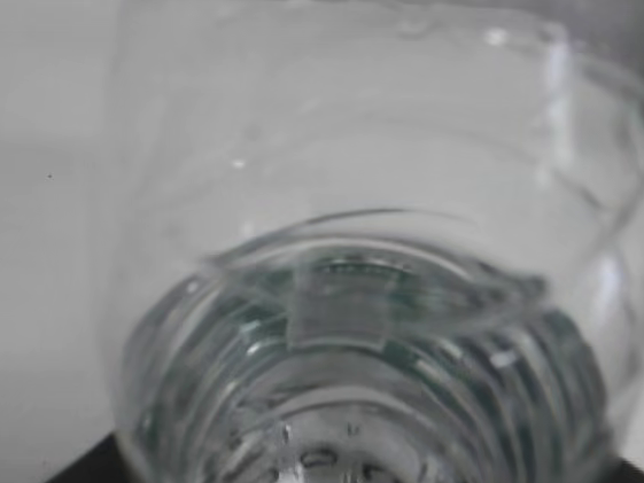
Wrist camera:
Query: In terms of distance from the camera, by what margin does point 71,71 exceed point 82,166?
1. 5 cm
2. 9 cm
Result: 2
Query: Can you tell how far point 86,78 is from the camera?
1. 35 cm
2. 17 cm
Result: 1
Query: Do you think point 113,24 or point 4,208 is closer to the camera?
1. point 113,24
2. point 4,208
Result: 2
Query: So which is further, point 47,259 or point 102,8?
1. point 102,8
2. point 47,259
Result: 1
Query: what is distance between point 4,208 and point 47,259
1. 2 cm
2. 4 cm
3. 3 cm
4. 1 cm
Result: 2
